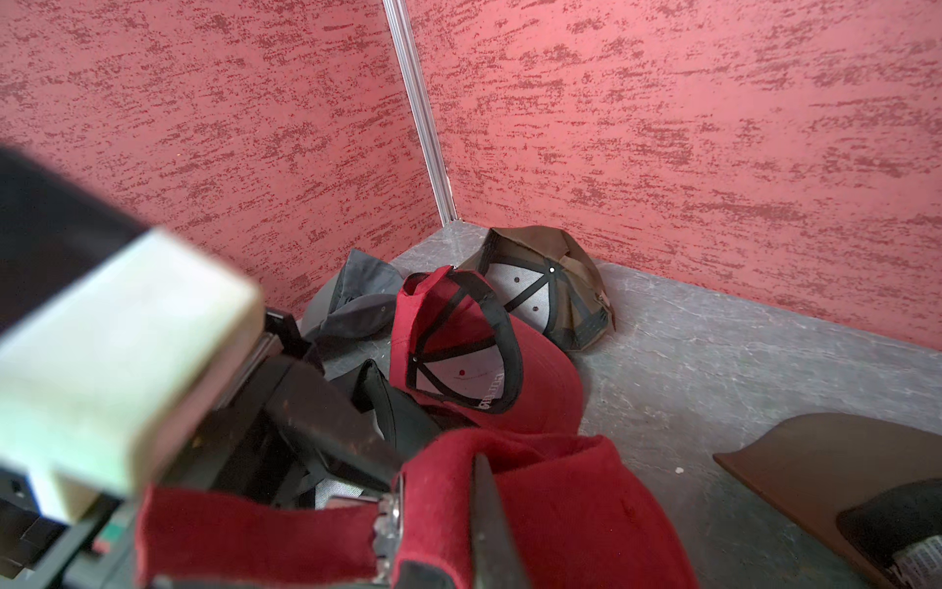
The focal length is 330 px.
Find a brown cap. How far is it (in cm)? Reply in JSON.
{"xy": [541, 273], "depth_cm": 55.6}
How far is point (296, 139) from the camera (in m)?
0.663
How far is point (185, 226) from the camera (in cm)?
59.1
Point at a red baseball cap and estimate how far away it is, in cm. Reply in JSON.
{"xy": [472, 361], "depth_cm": 47.6}
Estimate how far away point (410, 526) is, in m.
0.069
